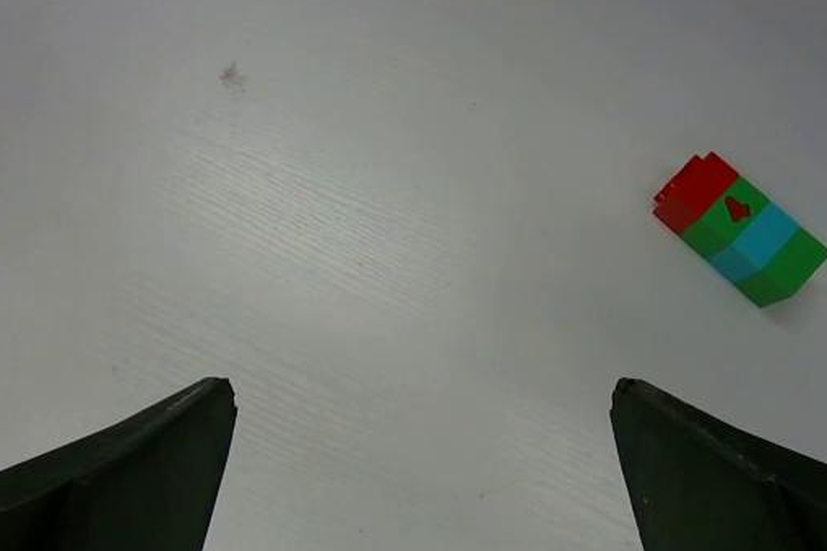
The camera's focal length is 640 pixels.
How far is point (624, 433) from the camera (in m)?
0.14
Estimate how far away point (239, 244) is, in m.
0.35
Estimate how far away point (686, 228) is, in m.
0.33
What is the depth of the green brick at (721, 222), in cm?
30.5
